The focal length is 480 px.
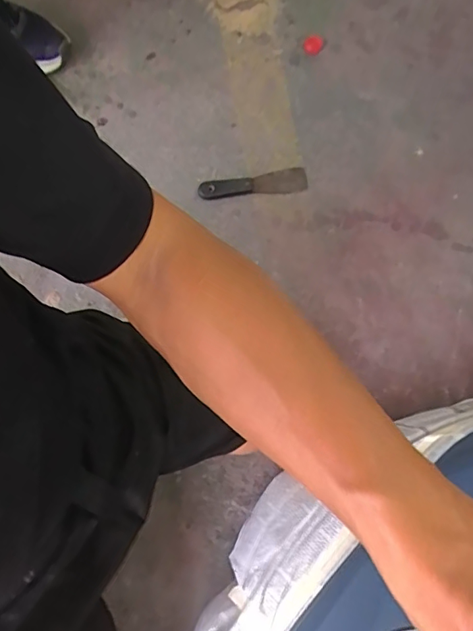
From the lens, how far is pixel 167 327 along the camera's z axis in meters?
0.276

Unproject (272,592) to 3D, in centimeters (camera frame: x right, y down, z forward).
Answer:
(4.2, 32.4, 56.0)

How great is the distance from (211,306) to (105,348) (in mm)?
317

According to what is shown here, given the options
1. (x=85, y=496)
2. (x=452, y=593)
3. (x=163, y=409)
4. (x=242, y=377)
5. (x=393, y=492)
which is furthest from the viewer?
(x=163, y=409)

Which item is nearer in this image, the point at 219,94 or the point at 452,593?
the point at 452,593

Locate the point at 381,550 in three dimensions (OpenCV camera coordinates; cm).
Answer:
(6.4, 10.4, 21.2)

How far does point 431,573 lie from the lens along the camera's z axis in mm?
199

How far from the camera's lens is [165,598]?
2.339 feet

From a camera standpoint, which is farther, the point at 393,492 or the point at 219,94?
the point at 219,94

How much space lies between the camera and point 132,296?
281mm

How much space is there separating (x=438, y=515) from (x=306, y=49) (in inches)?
41.30

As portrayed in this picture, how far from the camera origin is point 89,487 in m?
0.487

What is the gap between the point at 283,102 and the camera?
37.69 inches

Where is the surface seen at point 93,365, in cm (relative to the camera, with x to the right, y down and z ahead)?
(-15.3, 5.4, 51.2)

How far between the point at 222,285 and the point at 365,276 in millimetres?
638

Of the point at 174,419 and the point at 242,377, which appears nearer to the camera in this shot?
the point at 242,377

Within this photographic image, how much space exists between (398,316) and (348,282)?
0.105 metres

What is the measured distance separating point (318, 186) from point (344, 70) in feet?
1.016

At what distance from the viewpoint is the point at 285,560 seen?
57.6 cm

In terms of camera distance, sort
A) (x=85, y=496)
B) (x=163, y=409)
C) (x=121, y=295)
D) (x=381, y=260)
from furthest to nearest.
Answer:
(x=381, y=260)
(x=163, y=409)
(x=85, y=496)
(x=121, y=295)

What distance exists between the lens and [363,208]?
0.915 m

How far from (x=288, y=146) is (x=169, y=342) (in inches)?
28.56

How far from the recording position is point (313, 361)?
9.76 inches
